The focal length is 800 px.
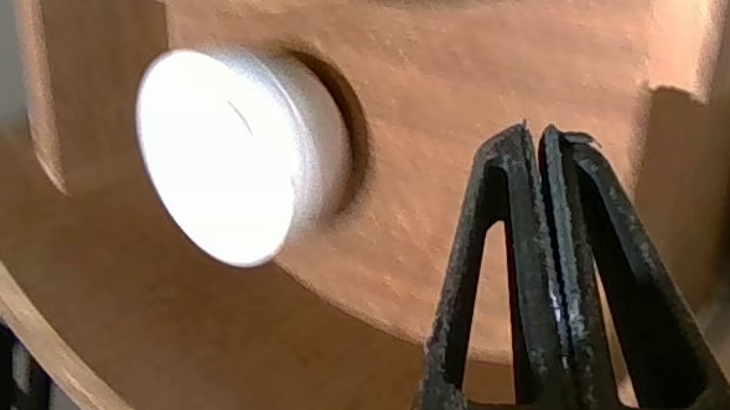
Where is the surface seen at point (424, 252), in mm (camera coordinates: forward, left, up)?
(322, -25, -19)

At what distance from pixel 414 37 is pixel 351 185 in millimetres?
71

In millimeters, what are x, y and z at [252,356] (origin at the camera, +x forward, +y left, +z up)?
(332, 45, -61)

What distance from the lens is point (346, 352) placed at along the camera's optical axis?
0.334m

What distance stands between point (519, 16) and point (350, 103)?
85 mm

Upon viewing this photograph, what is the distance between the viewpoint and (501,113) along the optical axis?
28.2 cm

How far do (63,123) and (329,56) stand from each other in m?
0.122

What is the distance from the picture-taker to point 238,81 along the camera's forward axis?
0.290 metres

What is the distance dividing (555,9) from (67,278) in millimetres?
224

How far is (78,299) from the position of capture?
0.338 m

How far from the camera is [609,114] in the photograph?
10.00 inches

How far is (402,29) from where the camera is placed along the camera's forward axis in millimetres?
297

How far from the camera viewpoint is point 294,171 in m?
0.291

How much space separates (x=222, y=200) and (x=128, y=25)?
10.5 cm

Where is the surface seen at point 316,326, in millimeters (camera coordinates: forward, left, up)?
(351, 20, -52)

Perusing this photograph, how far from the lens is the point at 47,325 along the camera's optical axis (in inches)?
12.79

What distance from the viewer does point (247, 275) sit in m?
0.375
